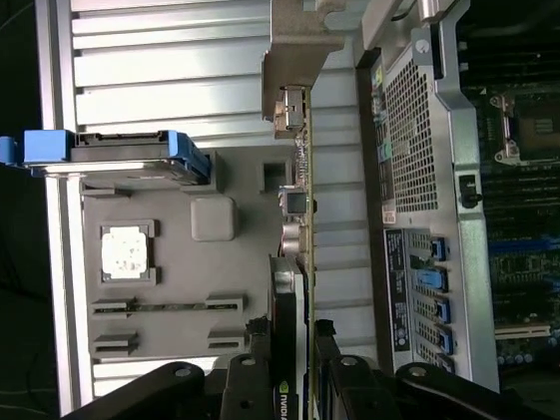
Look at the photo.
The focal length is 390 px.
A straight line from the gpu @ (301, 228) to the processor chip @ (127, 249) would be 0.270 metres long.
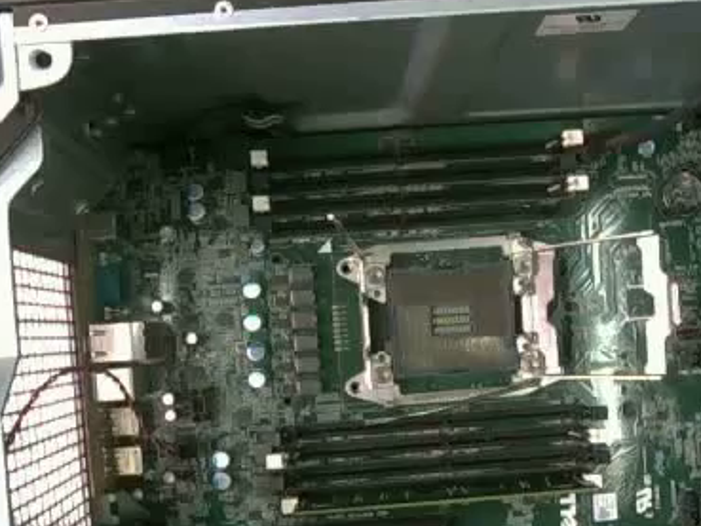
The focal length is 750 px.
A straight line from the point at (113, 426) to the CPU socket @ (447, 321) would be 0.159 metres long.
